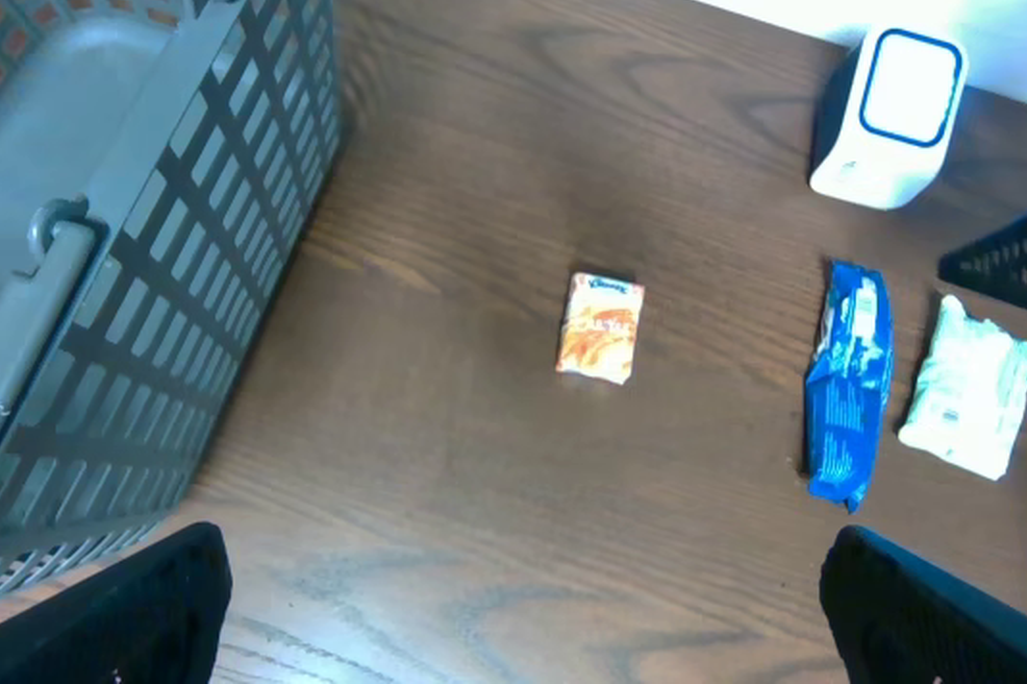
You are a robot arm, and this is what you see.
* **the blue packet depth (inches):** 19
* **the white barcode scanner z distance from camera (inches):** 19
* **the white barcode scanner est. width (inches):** 4
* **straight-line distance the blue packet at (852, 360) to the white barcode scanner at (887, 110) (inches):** 8
